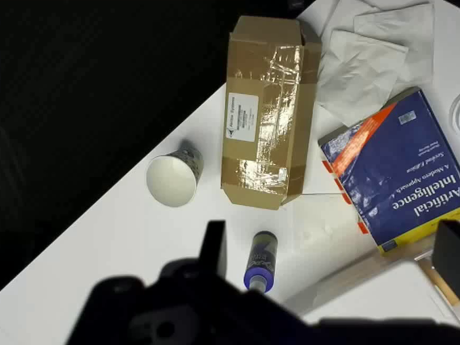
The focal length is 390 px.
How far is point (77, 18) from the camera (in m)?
1.405
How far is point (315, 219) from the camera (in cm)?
75.2
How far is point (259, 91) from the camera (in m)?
0.621
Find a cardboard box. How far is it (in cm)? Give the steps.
Position in the image: (261, 113)
Opposite edges: (224, 108), (311, 118)
Apparent size = √((311 − 224)² + (118 − 108)²) = 88 px
Physical size ≈ 14.7 cm
Distance = focal length × physical size ÷ apparent size = 390 × 14.7 ÷ 88 = 65.1 cm
